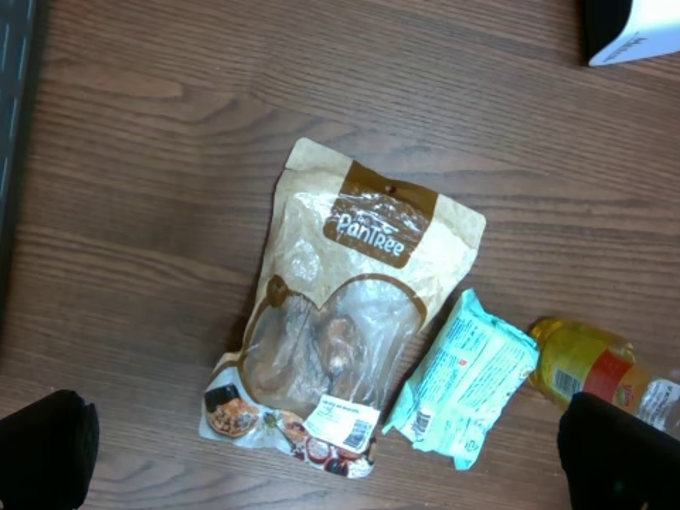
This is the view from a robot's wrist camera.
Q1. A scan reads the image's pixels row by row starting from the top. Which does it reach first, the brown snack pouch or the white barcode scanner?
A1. The white barcode scanner

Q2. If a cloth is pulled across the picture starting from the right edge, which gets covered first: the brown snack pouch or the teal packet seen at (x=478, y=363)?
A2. The teal packet

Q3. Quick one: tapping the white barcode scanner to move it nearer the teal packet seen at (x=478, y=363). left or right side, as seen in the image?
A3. Right

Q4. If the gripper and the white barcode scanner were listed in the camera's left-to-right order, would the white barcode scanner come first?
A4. No

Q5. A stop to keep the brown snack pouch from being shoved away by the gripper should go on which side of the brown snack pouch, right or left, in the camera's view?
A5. Right

